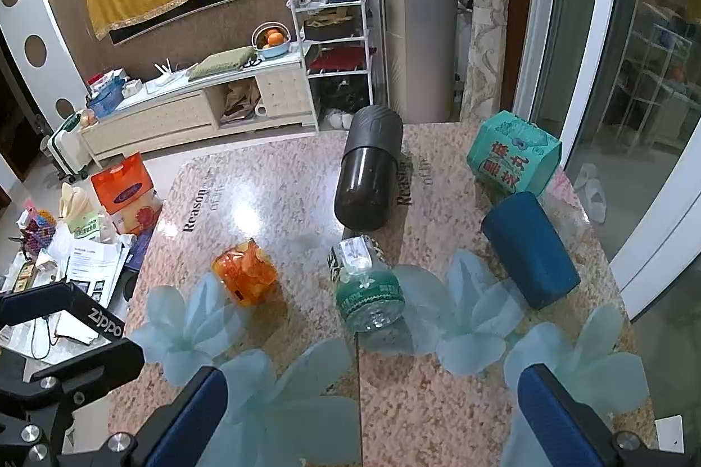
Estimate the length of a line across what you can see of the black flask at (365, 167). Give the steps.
Actual size ≈ 6.9 cm
Endpoints: (341, 163), (396, 173)
Apparent size = √((396 − 341)² + (173 − 163)²) = 56 px
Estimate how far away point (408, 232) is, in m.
0.427
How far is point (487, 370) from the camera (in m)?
0.327
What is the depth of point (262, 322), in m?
0.374
